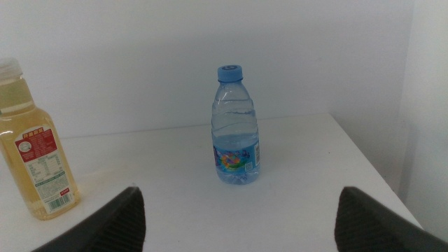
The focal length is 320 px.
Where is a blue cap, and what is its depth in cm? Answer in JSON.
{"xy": [229, 74], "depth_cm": 39.2}
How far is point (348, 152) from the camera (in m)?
0.506
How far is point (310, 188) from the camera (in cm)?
43.0
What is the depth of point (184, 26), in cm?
57.8
